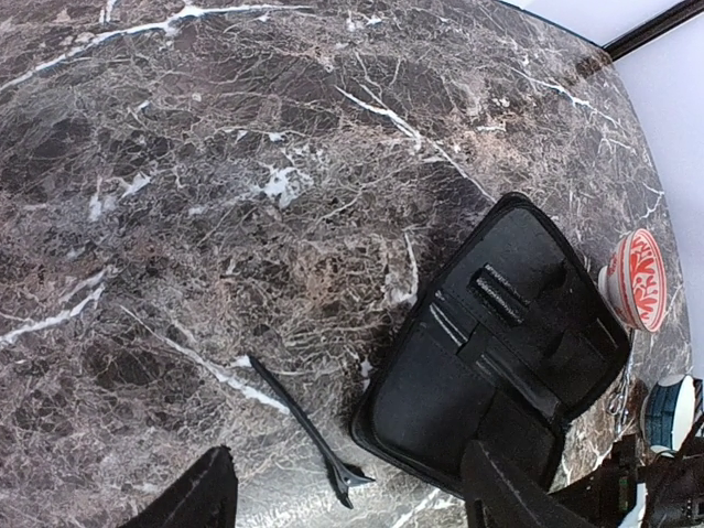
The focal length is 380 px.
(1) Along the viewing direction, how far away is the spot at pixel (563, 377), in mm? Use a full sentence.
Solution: The camera is separated from the spot at pixel (563, 377) by 293 mm.
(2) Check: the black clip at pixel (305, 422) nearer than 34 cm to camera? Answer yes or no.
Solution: Yes.
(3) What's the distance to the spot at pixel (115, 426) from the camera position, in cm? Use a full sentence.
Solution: The spot at pixel (115, 426) lies at roughly 17.2 cm from the camera.
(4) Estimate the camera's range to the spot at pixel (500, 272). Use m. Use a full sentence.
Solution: Seen from the camera, the spot at pixel (500, 272) lies at a depth of 0.258 m.
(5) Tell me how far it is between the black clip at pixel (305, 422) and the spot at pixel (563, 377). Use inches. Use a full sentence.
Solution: In the real scene, the black clip at pixel (305, 422) and the spot at pixel (563, 377) are separated by 9.1 in, point to point.
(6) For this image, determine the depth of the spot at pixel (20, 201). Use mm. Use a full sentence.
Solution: Relative to the camera, the spot at pixel (20, 201) sits at a depth of 165 mm.
